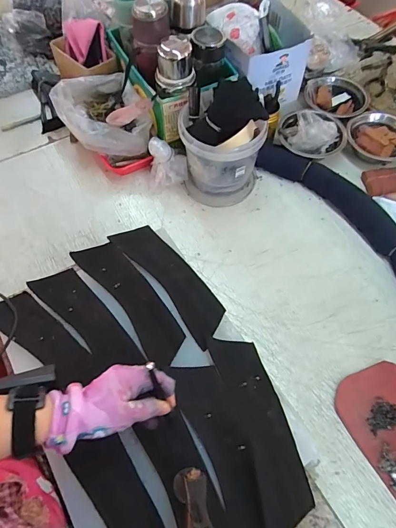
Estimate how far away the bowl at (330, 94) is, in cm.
82.8
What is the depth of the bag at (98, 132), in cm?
72.0
